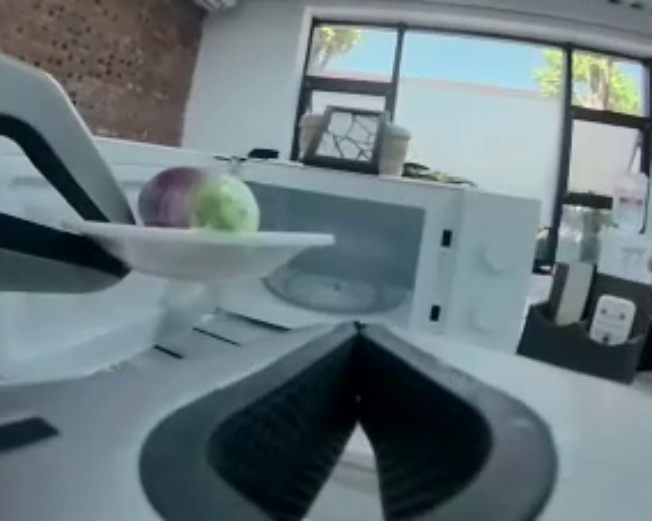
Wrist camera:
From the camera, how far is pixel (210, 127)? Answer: 3127 mm
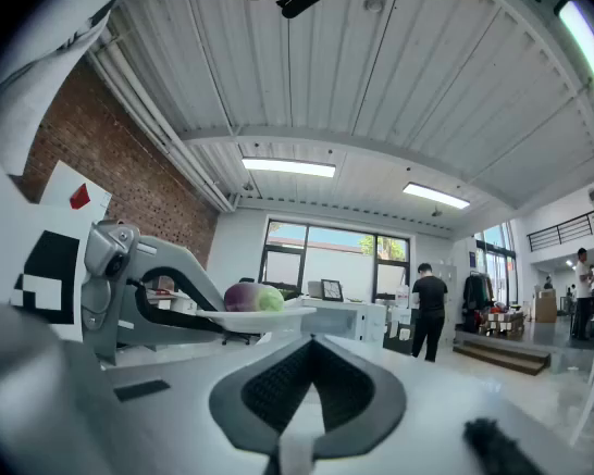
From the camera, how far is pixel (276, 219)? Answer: 3624 mm
